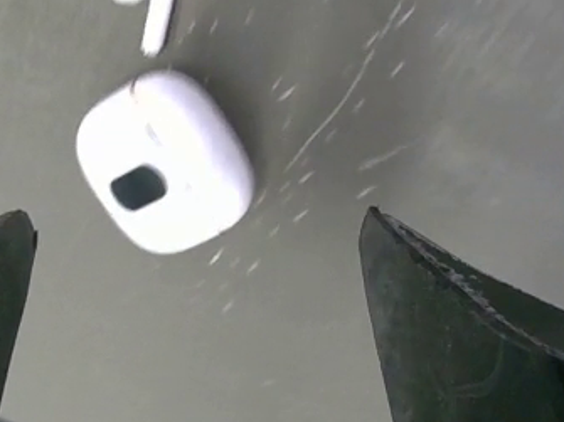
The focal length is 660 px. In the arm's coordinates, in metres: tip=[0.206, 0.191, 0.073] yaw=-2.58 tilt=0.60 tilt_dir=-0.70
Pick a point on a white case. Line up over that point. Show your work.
White case: pixel (165, 162)
Spot straight below the gripper: (228, 166)
Offset right in the image: about -0.017 m
Offset up in the image: about 0.000 m
Image right, in the arm's axes = (cos(yaw), sin(yaw)) = (cos(-2.58), sin(-2.58)) = (-0.846, -0.533)
Image up, in the arm's axes = (-sin(yaw), cos(yaw)) = (0.533, -0.846)
Move = offset right * image right + offset up * image up = -0.017 * (-0.846, -0.533) + 0.000 * (0.533, -0.846) = (0.014, 0.009) m
Goal = tip + move = (0.206, 0.191) + (0.014, 0.009) = (0.220, 0.200) m
Distance to move = sqrt(0.014^2 + 0.009^2) = 0.017 m
Lined up before the move (within 0.02 m)? 0.017 < 0.02, so yes
